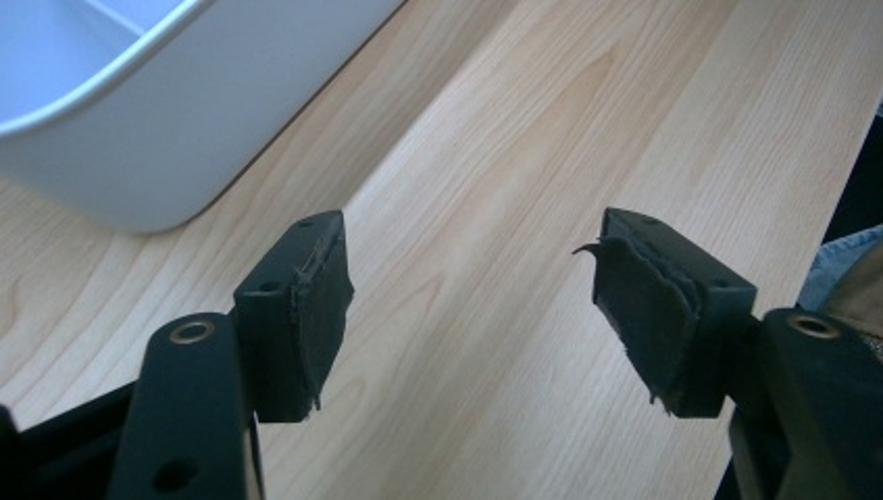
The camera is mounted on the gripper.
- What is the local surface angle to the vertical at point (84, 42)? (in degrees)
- approx. 79°
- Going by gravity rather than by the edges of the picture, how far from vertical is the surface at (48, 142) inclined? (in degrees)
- approx. 7°
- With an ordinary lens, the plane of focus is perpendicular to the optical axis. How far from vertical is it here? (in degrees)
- approx. 70°
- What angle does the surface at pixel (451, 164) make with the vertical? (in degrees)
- approx. 90°
